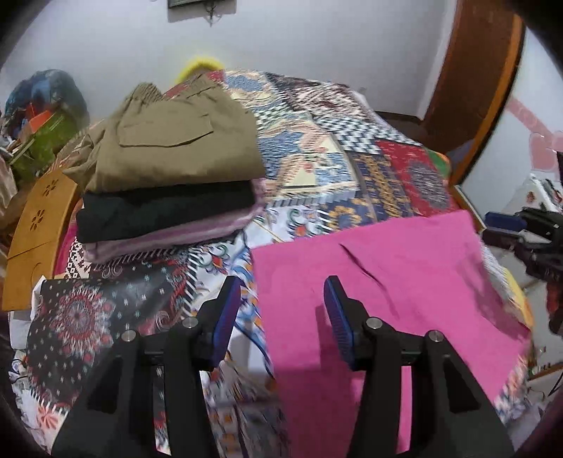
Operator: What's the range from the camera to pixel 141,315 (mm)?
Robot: 172 mm
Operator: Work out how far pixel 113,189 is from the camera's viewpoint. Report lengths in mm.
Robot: 176 mm
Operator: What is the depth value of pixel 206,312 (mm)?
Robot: 82 mm
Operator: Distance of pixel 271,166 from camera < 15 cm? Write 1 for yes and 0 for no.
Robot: 0
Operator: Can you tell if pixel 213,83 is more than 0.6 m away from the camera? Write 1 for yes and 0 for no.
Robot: 0
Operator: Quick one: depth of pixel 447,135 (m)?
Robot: 1.463 m
